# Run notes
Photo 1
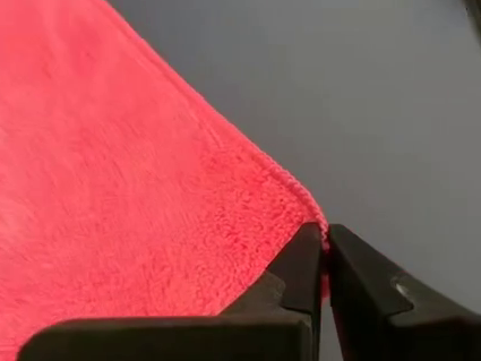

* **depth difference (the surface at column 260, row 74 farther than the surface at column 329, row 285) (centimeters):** 12.2
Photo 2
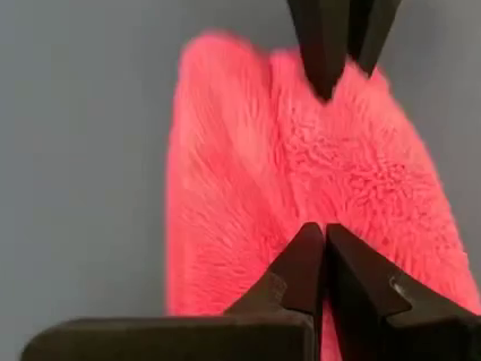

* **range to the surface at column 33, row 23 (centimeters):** 16.9
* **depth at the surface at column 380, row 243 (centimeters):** 11.3
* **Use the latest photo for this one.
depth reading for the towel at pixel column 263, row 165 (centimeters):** 12.7
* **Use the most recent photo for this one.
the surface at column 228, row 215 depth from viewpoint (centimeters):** 12.2
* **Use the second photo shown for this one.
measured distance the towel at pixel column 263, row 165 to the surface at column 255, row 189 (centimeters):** 0.9
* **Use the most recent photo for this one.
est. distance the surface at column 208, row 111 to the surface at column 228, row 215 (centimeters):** 3.9
